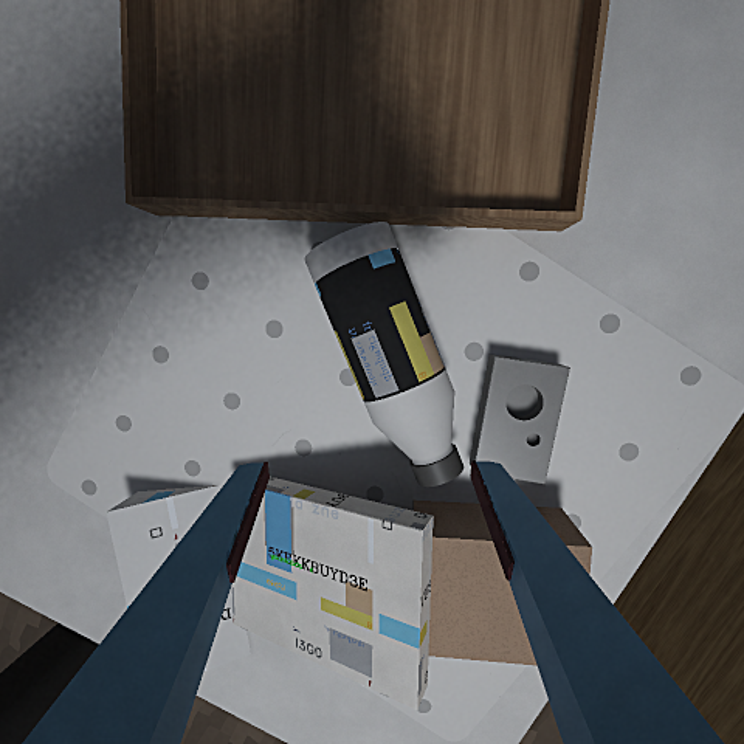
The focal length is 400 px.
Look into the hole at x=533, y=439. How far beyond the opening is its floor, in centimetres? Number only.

0.6

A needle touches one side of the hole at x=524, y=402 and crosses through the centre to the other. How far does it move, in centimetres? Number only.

2.2

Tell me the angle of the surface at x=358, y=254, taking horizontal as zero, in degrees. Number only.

12

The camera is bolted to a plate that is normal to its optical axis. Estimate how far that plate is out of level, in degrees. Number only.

10

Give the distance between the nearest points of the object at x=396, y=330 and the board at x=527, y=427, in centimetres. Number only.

1.0

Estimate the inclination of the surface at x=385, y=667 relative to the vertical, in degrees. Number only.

69

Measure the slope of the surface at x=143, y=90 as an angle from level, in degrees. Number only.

90

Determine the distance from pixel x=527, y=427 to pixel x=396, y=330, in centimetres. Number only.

10.5

